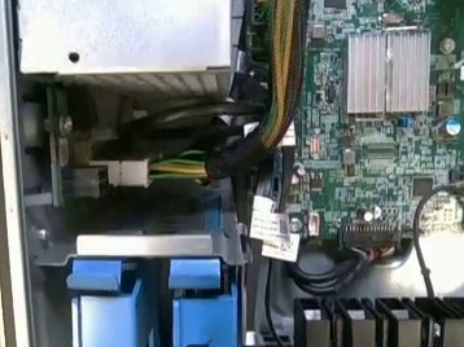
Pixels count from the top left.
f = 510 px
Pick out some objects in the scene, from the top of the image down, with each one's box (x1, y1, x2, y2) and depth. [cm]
silver heat sink: [343, 30, 432, 117]; 27.7 cm
black cable bundle: [286, 251, 371, 297]; 29.3 cm

